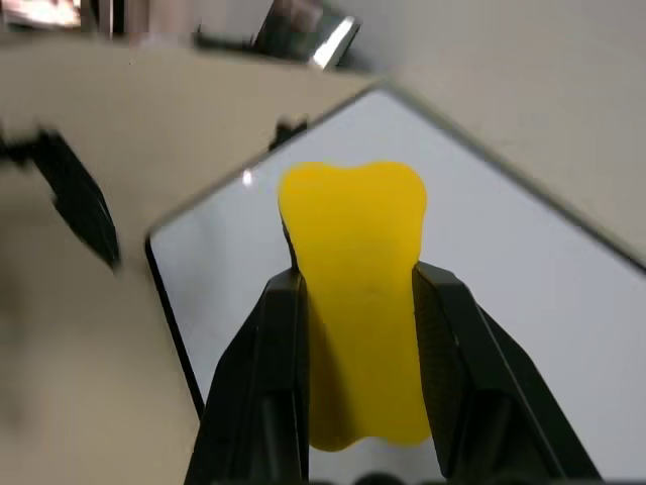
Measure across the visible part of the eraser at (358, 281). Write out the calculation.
Physical span ≈ 6.5 cm
Endpoints: (350, 167), (371, 436)
Apparent span = √((371 − 350)² + (436 − 167)²) = 270 px
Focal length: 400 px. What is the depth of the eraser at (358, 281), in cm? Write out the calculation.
Distance from the camera = focal length × physical span / apparent span = 400 × 6.5 / 270 = 9.6 cm
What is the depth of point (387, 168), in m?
0.103
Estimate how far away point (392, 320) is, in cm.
9.4
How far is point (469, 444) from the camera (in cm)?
6.7
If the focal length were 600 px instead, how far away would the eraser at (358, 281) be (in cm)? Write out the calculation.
Distance from the camera = focal length × physical span / apparent span = 600 × 6.5 / 270 = 14.4 cm
